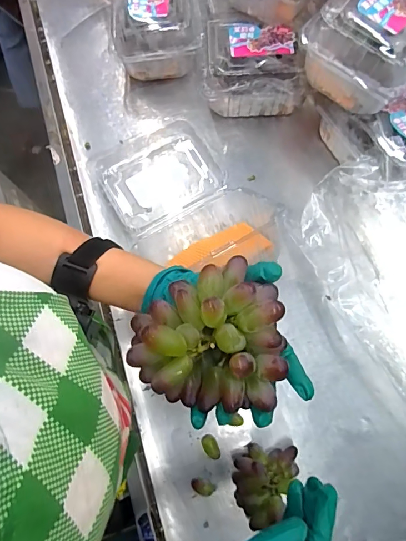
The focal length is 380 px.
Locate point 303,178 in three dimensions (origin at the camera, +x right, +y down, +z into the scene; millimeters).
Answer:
(156, -144, 581)

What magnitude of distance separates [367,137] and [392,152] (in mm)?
50

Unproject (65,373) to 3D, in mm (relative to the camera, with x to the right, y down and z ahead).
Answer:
(-78, 57, 218)

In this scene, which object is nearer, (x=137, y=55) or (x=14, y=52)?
(x=137, y=55)

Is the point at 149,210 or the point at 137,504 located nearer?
the point at 137,504

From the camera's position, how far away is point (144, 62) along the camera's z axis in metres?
0.590

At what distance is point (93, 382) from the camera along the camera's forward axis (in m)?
0.234

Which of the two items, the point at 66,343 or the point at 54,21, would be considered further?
the point at 54,21

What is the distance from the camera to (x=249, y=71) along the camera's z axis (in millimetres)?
529

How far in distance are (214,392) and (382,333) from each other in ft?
1.094

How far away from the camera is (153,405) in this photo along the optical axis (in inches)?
19.91

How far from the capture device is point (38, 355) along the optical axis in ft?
0.675

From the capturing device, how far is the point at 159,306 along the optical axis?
0.272m

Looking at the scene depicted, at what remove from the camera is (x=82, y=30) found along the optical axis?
673 mm

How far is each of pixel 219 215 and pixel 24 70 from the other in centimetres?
127.3

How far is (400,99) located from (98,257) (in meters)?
0.457

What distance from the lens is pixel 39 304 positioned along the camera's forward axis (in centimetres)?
21.7

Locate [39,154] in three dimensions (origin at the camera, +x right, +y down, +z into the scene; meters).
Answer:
(-0.728, -0.519, 1.642)

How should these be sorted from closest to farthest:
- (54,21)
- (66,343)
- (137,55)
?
(66,343) → (137,55) → (54,21)

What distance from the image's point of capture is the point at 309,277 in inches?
21.47

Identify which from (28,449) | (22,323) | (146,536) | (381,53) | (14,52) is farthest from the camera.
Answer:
(14,52)

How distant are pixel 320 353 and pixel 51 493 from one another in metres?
0.406

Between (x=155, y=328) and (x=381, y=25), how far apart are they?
41.9cm
